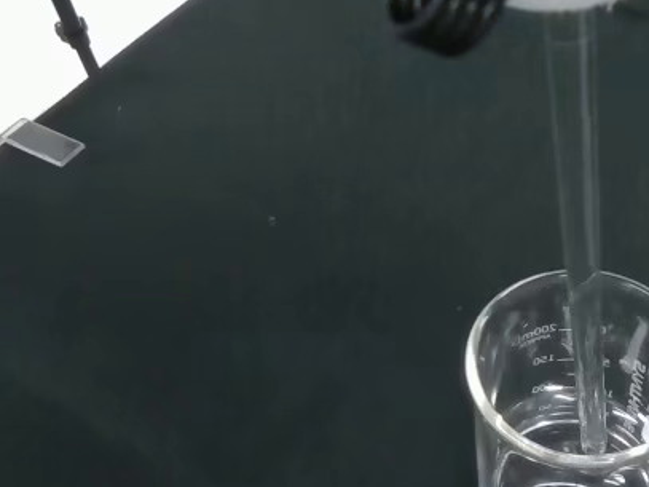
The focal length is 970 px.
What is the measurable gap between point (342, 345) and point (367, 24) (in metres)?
0.231

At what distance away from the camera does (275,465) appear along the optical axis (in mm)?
379

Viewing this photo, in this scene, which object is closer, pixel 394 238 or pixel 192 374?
pixel 192 374

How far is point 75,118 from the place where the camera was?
542 mm

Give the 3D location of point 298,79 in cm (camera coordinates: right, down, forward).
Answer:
(-1.4, -9.1, 54.2)

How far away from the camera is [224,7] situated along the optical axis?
1.964 ft

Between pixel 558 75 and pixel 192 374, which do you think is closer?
pixel 192 374

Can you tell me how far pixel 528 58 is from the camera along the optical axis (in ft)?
1.727

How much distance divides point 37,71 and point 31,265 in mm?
1520

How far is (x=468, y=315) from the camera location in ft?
1.359

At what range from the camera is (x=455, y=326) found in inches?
16.18

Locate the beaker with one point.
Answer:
[587,433]

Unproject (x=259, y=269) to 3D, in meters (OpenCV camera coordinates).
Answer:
(-0.030, 0.012, 0.450)

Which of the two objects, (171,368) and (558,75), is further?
(558,75)

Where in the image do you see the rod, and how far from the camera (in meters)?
(576, 224), 0.434 meters

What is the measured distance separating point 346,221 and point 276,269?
42 mm

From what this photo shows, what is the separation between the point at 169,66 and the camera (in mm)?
564

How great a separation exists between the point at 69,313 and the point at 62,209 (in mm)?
68

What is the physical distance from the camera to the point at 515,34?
21.33 inches
